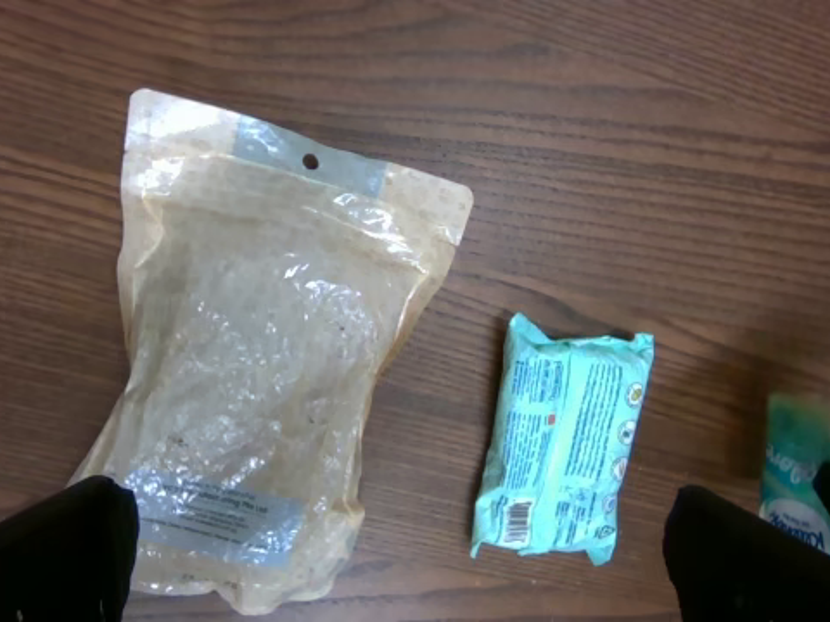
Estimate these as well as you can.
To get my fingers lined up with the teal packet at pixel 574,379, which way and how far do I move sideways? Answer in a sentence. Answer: The side-to-side move that centers the gripper on the teal packet at pixel 574,379 is 89 millimeters to the right.
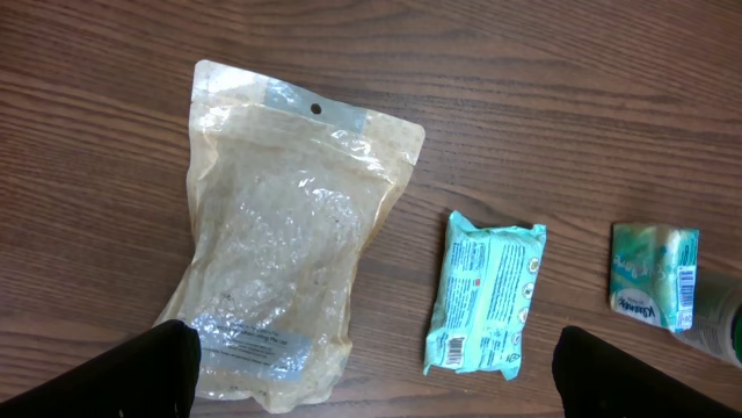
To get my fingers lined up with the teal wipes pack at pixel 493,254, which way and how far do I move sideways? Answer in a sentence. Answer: The side-to-side move that centers the gripper on the teal wipes pack at pixel 493,254 is 89 millimeters to the right.
